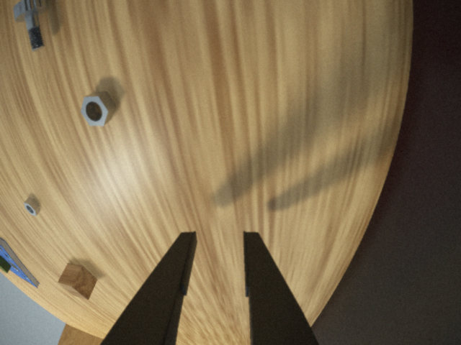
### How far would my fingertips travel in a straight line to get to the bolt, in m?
0.162 metres

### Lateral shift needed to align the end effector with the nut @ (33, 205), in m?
0.180 metres left

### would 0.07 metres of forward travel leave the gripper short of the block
no

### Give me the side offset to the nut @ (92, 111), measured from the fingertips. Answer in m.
0.067 metres left

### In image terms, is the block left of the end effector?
yes

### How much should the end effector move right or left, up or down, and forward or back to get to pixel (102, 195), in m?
0.085 metres left, 0.015 metres up and 0.019 metres forward

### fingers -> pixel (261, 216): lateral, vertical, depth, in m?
0.025 metres right, 0.006 metres up and 0.013 metres forward

